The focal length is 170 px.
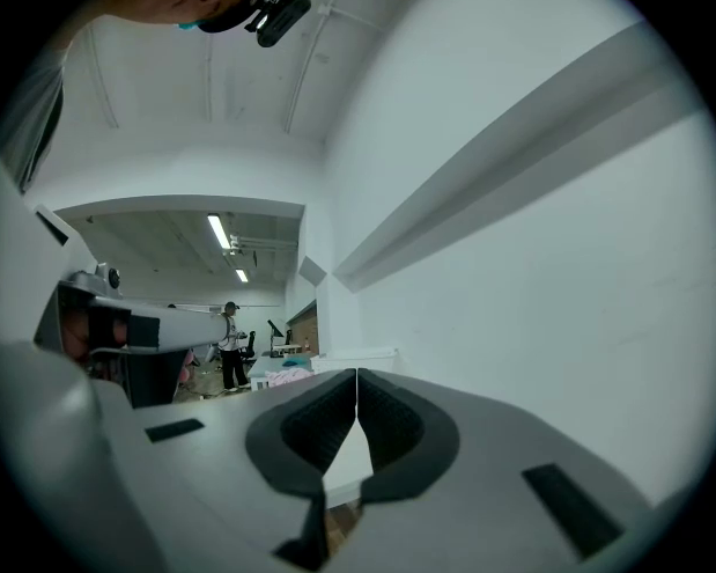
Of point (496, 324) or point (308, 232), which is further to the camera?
point (308, 232)

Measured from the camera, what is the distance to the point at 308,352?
7.838 feet

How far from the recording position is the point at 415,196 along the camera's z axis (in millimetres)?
524

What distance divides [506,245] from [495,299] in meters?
0.151

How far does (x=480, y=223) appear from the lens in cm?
45.8

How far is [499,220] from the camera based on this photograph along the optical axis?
403mm

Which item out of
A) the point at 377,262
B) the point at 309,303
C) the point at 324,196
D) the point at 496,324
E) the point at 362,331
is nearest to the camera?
the point at 496,324

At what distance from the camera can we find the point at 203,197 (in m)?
1.016

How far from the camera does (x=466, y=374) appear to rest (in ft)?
1.581

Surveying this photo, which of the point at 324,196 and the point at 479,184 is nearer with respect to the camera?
the point at 479,184

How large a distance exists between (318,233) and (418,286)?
878 millimetres

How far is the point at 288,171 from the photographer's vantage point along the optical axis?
1.372 m

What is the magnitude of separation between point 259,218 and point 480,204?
348.2cm

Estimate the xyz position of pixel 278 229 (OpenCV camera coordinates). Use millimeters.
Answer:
(-1549, -1105, 3140)

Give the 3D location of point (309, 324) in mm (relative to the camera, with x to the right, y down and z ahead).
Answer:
(-772, 608, 2687)

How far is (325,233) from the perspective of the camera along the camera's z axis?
128.9cm

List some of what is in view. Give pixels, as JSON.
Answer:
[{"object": "person", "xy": [231, 344]}]

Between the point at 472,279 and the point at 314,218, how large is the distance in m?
1.175
